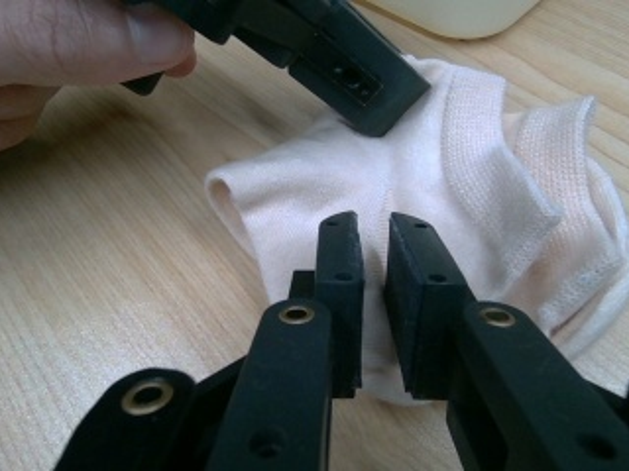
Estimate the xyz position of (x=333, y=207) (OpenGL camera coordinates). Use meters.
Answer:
(0.005, 0.007, -0.109)

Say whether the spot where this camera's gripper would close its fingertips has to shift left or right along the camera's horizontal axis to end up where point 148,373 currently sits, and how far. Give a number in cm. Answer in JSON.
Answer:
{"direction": "left", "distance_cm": 3.8}

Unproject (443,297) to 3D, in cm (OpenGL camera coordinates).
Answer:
(2.2, -1.0, -7.1)

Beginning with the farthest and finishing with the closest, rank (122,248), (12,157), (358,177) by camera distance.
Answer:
1. (12,157)
2. (122,248)
3. (358,177)

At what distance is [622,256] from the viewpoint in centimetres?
8.6

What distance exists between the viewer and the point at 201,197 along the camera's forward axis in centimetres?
14.2

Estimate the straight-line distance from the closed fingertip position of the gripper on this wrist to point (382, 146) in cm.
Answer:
3.3

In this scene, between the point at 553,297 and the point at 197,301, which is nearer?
the point at 553,297

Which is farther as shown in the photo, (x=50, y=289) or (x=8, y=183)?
(x=8, y=183)

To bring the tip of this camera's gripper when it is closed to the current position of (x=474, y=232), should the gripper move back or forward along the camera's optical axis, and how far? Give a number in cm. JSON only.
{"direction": "back", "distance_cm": 1.8}

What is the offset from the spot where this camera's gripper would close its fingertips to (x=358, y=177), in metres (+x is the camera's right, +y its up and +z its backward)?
(-0.003, 0.022, 0.000)

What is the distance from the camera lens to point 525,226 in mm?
85

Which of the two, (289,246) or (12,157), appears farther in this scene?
(12,157)

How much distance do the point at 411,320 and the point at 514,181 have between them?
39mm

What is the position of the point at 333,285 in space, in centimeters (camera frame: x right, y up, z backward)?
(0.3, -0.9, -7.3)

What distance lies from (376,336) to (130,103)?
136 mm

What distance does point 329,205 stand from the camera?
10.9 centimetres

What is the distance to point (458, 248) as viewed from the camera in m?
0.095

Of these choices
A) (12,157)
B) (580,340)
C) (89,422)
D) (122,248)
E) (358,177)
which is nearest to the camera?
(89,422)

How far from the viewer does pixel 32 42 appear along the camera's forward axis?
0.315 feet

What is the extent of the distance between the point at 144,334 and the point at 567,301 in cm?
10.5

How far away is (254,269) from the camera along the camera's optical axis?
120mm

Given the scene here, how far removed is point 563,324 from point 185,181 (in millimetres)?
118

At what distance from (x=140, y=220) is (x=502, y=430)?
0.121 metres

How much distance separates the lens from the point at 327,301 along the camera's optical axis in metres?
0.074

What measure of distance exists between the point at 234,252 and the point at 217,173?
2.9 cm

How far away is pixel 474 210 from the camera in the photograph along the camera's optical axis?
0.309 feet
